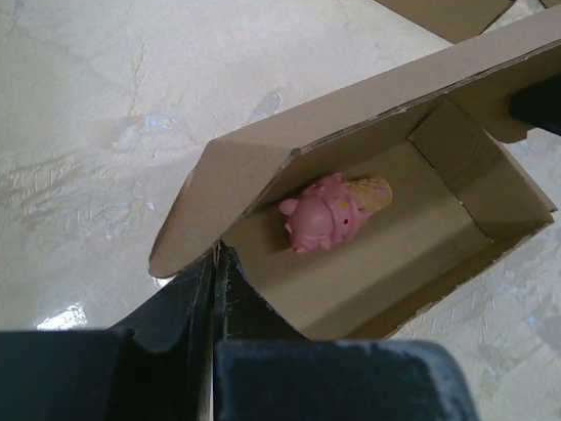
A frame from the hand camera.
[request] width of the pink ice-cream toy, in centimetres?
[reply] 3.9 cm
[request] Find the distance between the pink ice-cream toy and the camera. Give it in centimetres.
[reply] 22.1 cm
